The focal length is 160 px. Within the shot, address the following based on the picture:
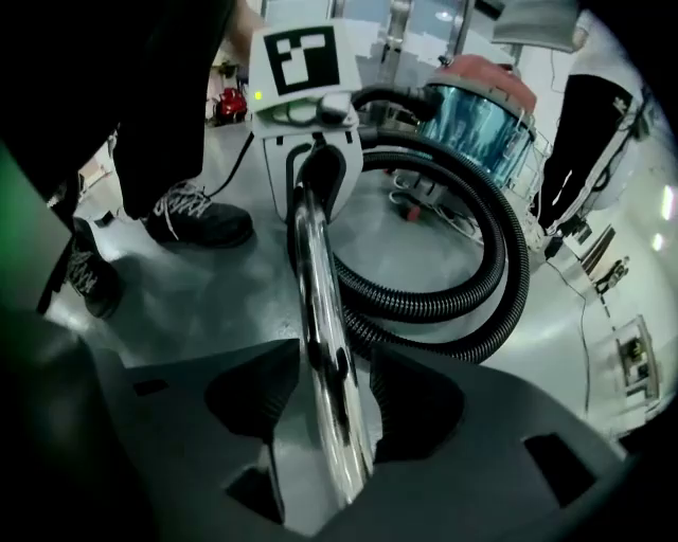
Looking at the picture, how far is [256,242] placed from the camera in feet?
0.91

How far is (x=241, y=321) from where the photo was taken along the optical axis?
191 mm

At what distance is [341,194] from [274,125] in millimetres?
104

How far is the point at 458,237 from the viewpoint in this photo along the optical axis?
14.45 inches

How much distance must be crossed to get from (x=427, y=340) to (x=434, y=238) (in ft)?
0.82

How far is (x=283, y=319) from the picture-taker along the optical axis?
7.96 inches

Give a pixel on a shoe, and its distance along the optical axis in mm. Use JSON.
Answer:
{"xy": [201, 224], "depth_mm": 229}

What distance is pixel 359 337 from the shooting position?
0.17m

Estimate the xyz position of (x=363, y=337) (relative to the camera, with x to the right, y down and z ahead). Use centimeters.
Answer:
(3.3, 8.2, 17.0)

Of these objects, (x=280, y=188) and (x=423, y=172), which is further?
(x=423, y=172)

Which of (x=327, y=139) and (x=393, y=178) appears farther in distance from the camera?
(x=393, y=178)

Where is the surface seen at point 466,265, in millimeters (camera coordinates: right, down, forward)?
(302, 2, 306)

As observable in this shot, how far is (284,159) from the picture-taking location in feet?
0.48

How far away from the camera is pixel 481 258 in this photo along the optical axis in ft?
1.08

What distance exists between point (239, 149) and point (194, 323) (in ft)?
2.93

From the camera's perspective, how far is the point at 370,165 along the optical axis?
0.27m

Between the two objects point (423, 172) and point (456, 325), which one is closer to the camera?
point (456, 325)

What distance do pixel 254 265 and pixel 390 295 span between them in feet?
0.69
